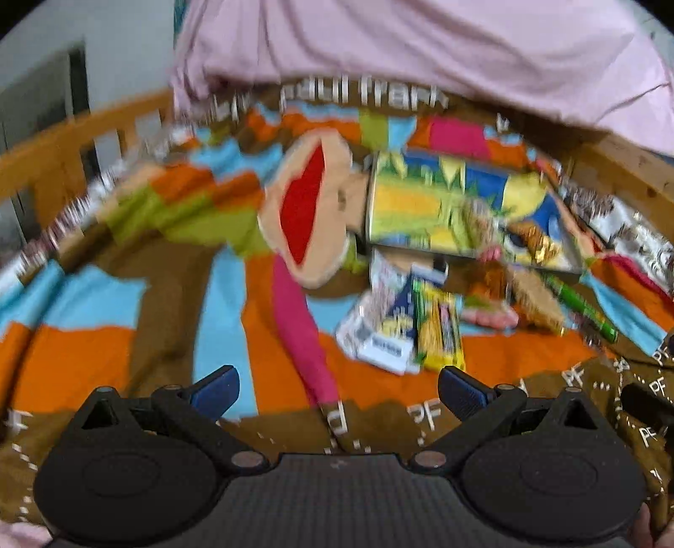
* **the green stick at (586, 308) distance from the colourful striped blanket at (105, 337) (centimeters):** 52.3
* **the yellow packet at (438, 329) distance from the surface at (71, 291) (centimeters):** 34.1
* **the surface at (312, 188) distance from the surface at (531, 269) (centimeters):** 35.0
* **the surface at (520, 310) distance from the surface at (292, 337) (centimeters):** 25.8
* **the surface at (341, 219) distance from the surface at (94, 275) (centimeters):** 32.6
* **camera depth of the yellow packet at (438, 329) (centimeters):** 29.5
